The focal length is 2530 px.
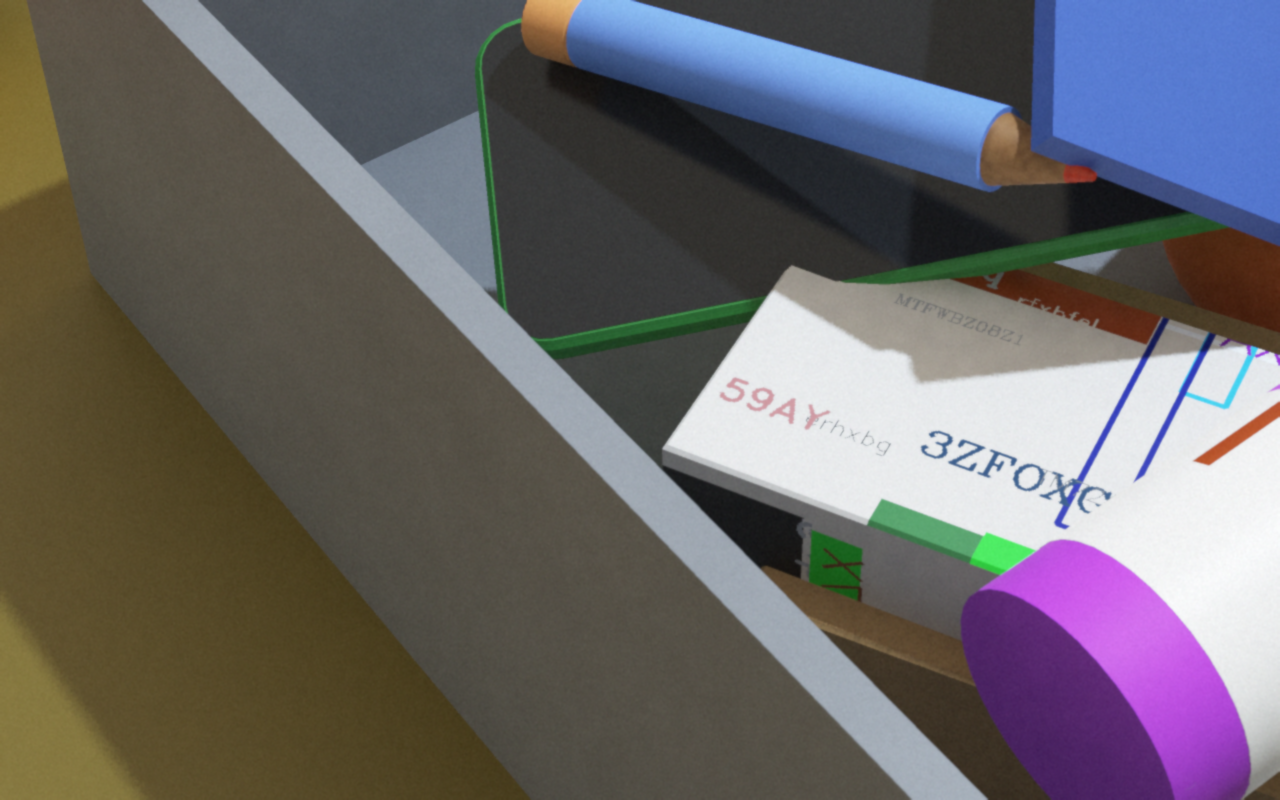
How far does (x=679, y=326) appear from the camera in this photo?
50.1 cm

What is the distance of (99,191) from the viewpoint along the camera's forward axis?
0.557 meters

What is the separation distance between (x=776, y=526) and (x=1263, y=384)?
0.096m

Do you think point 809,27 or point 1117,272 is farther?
point 1117,272

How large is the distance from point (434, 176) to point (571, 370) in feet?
0.245

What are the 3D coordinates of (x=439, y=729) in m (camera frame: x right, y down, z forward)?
(-0.040, 0.066, 0.503)

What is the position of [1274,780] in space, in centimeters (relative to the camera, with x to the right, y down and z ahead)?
(11.0, 6.6, 43.9)

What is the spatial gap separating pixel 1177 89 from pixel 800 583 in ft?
0.374

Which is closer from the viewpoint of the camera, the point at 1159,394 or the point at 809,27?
the point at 1159,394

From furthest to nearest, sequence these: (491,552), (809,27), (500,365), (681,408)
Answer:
(681,408) → (809,27) → (491,552) → (500,365)

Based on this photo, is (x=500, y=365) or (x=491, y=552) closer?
(x=500, y=365)

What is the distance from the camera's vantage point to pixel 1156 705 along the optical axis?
37.4cm

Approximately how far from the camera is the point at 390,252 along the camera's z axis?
424 mm

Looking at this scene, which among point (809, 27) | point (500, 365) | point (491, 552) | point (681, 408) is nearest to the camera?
point (500, 365)

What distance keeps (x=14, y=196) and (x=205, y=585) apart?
5.40 inches

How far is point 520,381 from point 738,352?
0.087 m

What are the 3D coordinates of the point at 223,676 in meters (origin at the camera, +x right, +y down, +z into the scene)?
(-0.085, 0.056, 0.513)

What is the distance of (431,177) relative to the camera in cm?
61.3

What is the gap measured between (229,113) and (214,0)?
0.107 metres

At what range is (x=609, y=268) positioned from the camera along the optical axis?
0.506 metres

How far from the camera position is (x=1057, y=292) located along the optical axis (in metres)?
0.491

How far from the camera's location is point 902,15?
511 millimetres

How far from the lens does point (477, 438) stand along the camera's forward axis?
42.7cm
